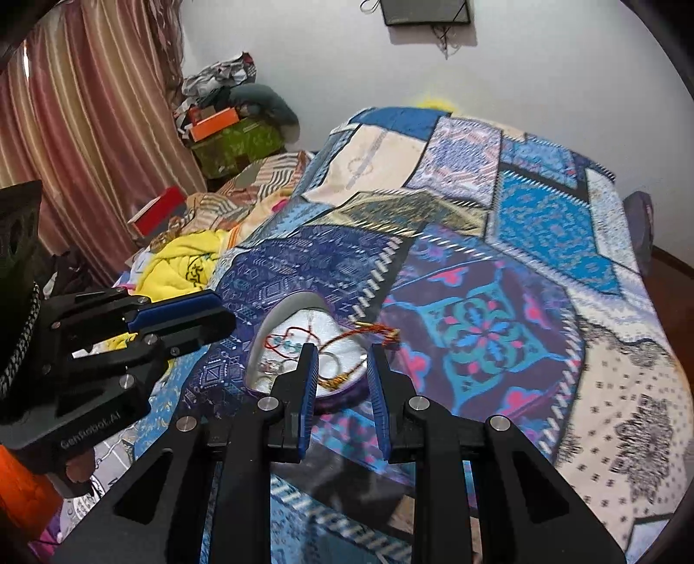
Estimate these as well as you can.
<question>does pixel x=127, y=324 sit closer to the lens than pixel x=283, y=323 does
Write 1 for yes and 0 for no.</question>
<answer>1</answer>
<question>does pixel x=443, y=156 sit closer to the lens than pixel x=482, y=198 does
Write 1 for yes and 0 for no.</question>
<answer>0</answer>
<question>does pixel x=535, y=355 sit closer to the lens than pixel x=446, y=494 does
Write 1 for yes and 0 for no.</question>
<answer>0</answer>
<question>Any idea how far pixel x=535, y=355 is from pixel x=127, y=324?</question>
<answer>Measured point to point, pixel x=535, y=355 and pixel x=127, y=324 are 28.4 centimeters apart.</answer>
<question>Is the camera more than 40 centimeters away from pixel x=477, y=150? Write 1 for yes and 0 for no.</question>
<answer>1</answer>
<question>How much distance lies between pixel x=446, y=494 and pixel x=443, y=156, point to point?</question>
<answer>The distance of pixel x=446, y=494 from pixel x=443, y=156 is about 60.2 centimeters.</answer>
